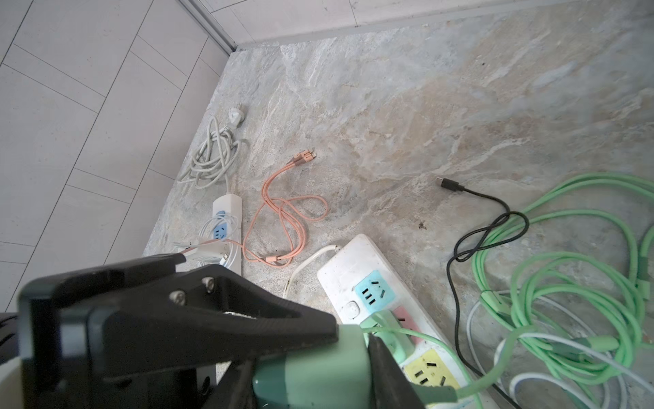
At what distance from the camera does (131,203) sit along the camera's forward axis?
1.978 feet

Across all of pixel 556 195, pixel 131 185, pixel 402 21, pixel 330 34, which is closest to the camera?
pixel 556 195

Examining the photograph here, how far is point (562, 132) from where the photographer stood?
228 millimetres

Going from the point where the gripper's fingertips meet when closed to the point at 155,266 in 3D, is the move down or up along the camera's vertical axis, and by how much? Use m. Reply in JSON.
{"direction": "up", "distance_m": 0.029}

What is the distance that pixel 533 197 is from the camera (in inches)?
8.91

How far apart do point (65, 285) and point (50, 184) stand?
2.075 ft

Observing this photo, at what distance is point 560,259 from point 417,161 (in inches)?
6.42

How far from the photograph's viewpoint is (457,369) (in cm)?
19.9

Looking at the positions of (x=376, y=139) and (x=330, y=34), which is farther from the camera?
(x=330, y=34)

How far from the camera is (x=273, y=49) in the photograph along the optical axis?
52.2 centimetres

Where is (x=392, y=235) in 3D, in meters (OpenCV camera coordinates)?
(0.096, 0.018, 0.286)

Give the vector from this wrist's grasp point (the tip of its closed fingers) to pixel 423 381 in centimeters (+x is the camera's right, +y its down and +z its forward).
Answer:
(10.1, 8.7, 11.5)

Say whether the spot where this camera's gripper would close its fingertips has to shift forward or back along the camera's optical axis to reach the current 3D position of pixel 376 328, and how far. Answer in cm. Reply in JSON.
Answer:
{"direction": "forward", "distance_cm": 9.8}

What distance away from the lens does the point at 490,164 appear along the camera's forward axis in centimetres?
25.2

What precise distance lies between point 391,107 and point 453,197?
0.504ft

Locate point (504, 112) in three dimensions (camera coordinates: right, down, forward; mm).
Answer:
(214, -114, 257)

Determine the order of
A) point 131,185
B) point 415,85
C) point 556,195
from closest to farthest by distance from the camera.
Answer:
point 556,195 < point 415,85 < point 131,185

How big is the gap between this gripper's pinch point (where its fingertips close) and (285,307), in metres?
0.02

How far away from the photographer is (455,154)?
0.27 metres

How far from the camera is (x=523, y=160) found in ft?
0.78

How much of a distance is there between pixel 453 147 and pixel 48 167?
2.455ft

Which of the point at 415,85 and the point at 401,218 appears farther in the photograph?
the point at 415,85

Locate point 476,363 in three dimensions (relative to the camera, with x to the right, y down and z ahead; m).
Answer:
(0.153, 0.126, 0.217)

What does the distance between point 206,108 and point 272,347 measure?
2.461 feet

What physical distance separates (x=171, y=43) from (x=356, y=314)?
28.25 inches

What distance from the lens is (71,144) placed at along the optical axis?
491 millimetres

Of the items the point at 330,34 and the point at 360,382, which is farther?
the point at 330,34
